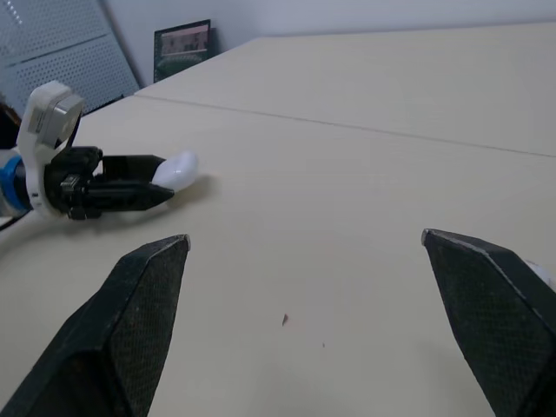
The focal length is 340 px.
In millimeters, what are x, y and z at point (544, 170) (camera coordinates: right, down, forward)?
(195, -28, 242)

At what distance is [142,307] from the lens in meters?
0.07

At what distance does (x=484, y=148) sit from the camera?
27.9 cm

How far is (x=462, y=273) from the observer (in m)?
0.08

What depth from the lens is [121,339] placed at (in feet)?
0.20

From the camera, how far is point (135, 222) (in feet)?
1.01

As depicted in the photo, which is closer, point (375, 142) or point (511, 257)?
point (511, 257)

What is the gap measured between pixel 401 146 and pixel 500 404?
0.885 ft

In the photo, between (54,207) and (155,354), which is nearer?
(155,354)

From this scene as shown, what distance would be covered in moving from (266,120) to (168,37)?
882 mm

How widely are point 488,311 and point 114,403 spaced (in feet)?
0.25

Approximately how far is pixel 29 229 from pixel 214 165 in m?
0.20

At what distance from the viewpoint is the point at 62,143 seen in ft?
0.94

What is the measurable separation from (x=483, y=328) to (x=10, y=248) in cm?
39.2

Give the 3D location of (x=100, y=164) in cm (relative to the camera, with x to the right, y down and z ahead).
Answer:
(-20.5, -5.1, 38.4)

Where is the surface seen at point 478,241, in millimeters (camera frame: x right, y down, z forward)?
(50, 8, 83)

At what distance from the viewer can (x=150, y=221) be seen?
1.003 feet

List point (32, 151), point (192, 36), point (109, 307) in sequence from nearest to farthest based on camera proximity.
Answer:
1. point (109, 307)
2. point (32, 151)
3. point (192, 36)

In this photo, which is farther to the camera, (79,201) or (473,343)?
(79,201)

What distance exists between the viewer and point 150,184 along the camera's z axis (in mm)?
297

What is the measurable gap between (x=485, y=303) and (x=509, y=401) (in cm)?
1.9

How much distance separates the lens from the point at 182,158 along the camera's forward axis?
325mm

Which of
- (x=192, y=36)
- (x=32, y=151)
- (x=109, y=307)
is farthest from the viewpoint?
(x=192, y=36)
